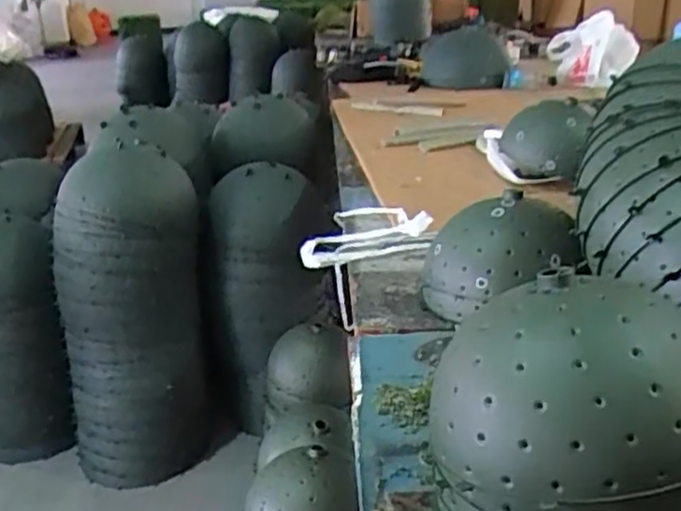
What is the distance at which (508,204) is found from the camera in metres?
0.83

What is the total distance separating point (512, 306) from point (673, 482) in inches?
5.50

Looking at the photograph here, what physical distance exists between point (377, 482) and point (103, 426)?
131.2 centimetres

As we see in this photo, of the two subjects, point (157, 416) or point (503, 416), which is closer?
point (503, 416)

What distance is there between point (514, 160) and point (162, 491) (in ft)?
3.65

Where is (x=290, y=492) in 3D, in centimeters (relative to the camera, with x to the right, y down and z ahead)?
(-7.0, 33.1, 100.3)

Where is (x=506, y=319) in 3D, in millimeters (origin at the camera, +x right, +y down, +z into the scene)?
(108, 42, 467)

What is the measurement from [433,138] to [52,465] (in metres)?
1.28

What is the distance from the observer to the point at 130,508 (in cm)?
168.5

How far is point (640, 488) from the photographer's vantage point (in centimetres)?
40.3

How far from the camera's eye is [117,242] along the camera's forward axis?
5.314ft

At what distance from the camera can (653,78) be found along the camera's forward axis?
2.319ft

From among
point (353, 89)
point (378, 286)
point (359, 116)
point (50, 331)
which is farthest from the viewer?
point (353, 89)

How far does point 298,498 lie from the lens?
1.00m

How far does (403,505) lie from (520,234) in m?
0.36

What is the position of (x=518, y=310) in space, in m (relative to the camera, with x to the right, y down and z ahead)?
(0.116, 0.036, 0.468)

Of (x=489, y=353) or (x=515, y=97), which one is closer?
(x=489, y=353)

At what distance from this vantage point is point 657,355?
1.391 feet

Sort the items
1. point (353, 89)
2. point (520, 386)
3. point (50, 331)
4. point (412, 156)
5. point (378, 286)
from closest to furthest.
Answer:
1. point (520, 386)
2. point (378, 286)
3. point (412, 156)
4. point (50, 331)
5. point (353, 89)

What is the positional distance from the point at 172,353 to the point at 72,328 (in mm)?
260

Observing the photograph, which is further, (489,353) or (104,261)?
(104,261)

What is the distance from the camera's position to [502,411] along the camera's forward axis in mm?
435

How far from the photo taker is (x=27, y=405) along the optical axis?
1914 millimetres
